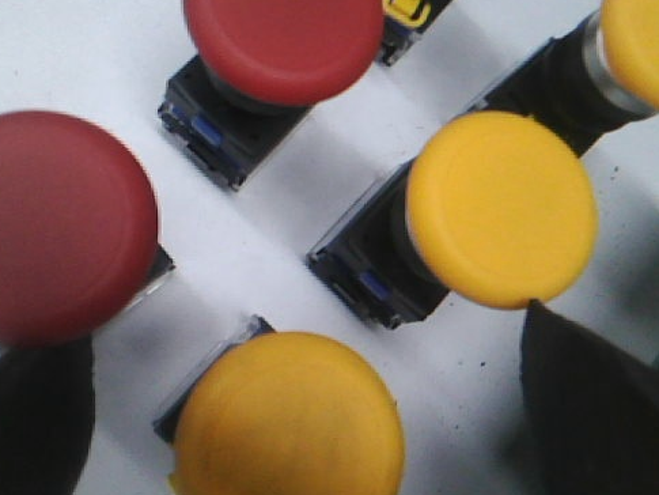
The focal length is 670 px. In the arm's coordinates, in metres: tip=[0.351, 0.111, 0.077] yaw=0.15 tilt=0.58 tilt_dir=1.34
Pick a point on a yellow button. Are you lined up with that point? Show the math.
Yellow button: at (286, 446)
Spot straight below the gripper: (304, 405)
Error right in the image: about -0.005 m
Error up in the image: about -0.005 m
Image right, in the arm's axes = (cos(yaw), sin(yaw)) = (cos(0.15), sin(0.15)) = (0.989, 0.149)
Image up, in the arm's axes = (-sin(yaw), cos(yaw)) = (-0.149, 0.989)
Move = error right * image right + error up * image up = -0.005 * (0.989, 0.149) + (-0.005) * (-0.149, 0.989) = (-0.004, -0.006) m
Target = tip + move = (0.351, 0.111) + (-0.004, -0.006) = (0.347, 0.105) m
Distance to move = sqrt((-0.004)^2 + (-0.006)^2) = 0.007 m
Lined up (within 0.02 m)? 0.007 < 0.02, so yes
